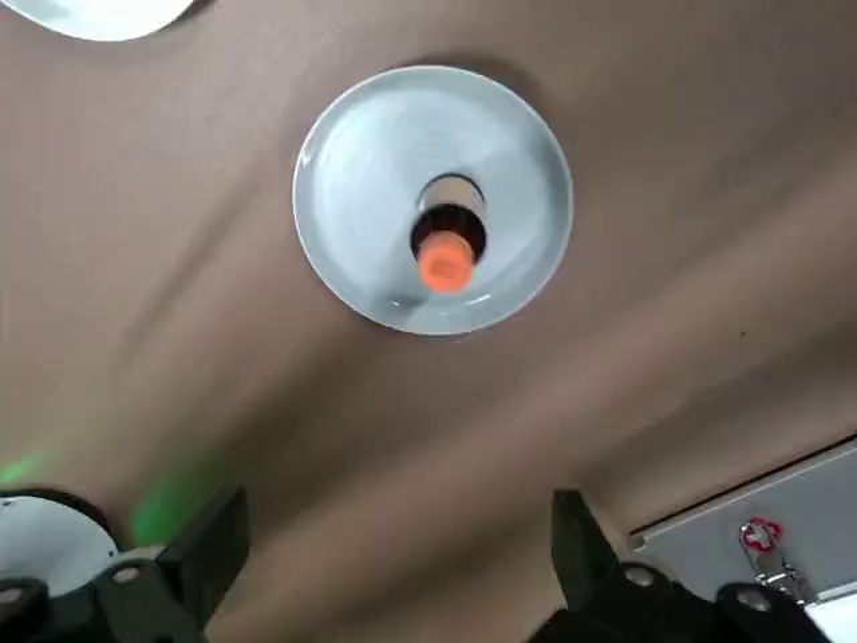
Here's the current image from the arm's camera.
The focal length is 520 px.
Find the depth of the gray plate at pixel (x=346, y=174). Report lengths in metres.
0.341 m
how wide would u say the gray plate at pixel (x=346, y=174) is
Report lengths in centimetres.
18.4 cm
